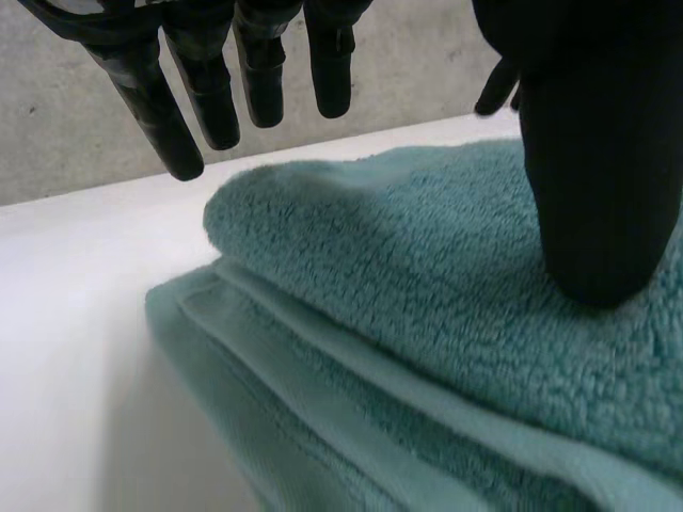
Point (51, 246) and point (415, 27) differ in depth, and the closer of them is point (51, 246).
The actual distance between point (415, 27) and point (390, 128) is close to 15.9 centimeters.
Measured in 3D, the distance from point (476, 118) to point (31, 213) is 68.0 centimeters.
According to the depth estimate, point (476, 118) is 74.9 centimeters from the camera.
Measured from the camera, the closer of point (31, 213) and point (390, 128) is point (31, 213).
